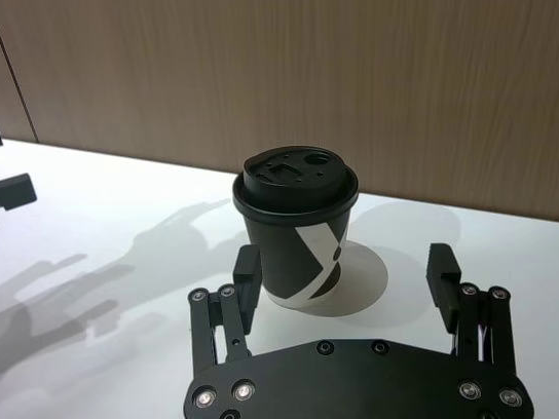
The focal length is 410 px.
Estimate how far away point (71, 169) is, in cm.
51.8
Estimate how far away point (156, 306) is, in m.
0.315
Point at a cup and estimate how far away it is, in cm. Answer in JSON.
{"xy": [294, 234], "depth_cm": 26.4}
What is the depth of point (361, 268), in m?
0.351
